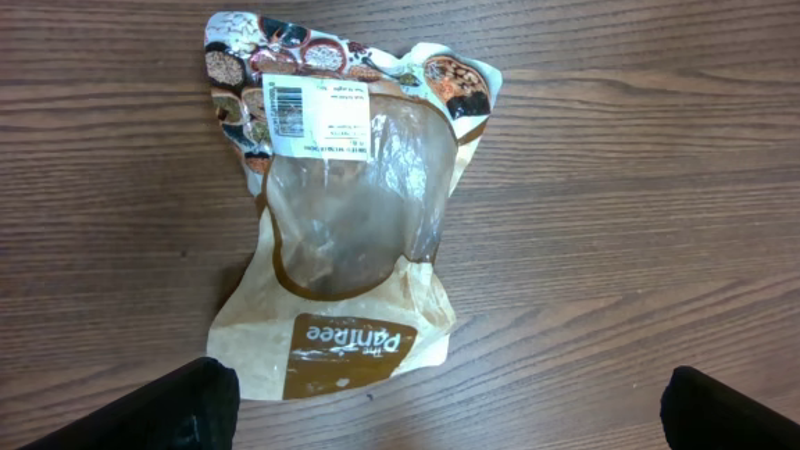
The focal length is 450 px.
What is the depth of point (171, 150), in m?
0.252
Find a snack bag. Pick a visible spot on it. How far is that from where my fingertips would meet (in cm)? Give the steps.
Where the fingertips would meet: pixel (442, 386), depth ≈ 9.5 cm
Snack bag: pixel (353, 121), depth ≈ 21.9 cm
Forward = object depth - fingertip depth = 21.9 - 9.5 = 12.4 cm
Right of the fingertips ≈ -4.4 cm
Down from the fingertips ≈ -8.5 cm
Straight-line distance = sqrt(forward^2 + right^2 + down^2) = sqrt(12.4^2 + (-4.4)^2 + (-8.5)^2) = 15.7 cm
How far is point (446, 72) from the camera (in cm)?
23.9
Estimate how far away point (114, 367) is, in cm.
27.6
